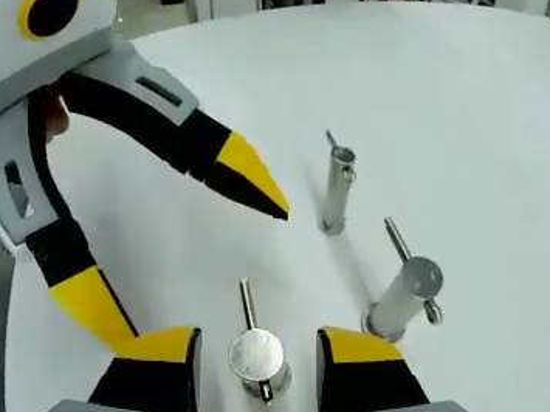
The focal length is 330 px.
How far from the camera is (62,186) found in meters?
0.24

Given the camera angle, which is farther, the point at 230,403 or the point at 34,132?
the point at 230,403

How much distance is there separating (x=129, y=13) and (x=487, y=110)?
11.405 ft

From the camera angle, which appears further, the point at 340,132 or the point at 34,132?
the point at 340,132

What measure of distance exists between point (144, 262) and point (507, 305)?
0.787ft

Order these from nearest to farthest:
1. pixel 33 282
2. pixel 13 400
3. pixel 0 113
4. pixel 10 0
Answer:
pixel 10 0
pixel 0 113
pixel 13 400
pixel 33 282

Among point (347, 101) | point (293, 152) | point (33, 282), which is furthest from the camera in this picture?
point (347, 101)

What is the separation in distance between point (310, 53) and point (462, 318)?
0.32 m

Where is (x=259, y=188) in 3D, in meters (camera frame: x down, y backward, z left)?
(-0.008, -0.153, 0.007)

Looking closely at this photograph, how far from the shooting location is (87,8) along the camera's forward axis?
0.314ft

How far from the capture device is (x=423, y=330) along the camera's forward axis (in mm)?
165

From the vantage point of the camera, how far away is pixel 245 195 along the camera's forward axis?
0.16 metres

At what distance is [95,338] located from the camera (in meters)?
0.16

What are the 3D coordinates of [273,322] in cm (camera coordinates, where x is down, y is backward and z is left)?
(6.5, -17.4, 0.0)

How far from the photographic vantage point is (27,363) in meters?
0.15

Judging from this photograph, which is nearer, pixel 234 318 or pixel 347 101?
pixel 234 318

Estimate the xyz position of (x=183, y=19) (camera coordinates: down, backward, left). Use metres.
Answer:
(-1.593, -2.393, 0.755)

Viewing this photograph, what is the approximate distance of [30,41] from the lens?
0.08 metres

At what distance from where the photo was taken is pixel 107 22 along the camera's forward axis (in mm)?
113

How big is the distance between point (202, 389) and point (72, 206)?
0.579ft

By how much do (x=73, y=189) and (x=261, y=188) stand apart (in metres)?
0.18

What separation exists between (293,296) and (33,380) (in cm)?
17.4

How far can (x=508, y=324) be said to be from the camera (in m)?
0.16
